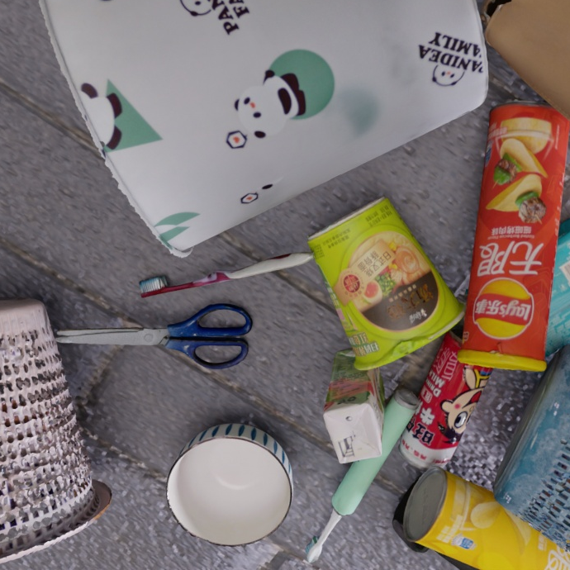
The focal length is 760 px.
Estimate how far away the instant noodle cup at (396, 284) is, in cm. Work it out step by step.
Opposite edges: (345, 216), (418, 349)
True size ≈ 13.1 cm
Size in pixels = √((418 − 345)² + (349 − 216)²) = 152 px
Depth = focal length × true size ÷ size in pixels = 760 × 13.1 ÷ 152 = 65.5 cm
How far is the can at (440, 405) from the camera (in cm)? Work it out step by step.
Opposite edges: (460, 326), (402, 455)
True size ≈ 13.3 cm
Size in pixels = √((460 − 402)² + (455 − 326)²) = 141 px
Depth = focal length × true size ÷ size in pixels = 760 × 13.3 ÷ 141 = 71.7 cm
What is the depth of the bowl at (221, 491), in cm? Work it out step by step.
Opposite edges: (166, 485), (293, 485)
True size ≈ 12.1 cm
Size in pixels = 293 − 166 = 127 px
Depth = focal length × true size ÷ size in pixels = 760 × 12.1 ÷ 127 = 72.4 cm
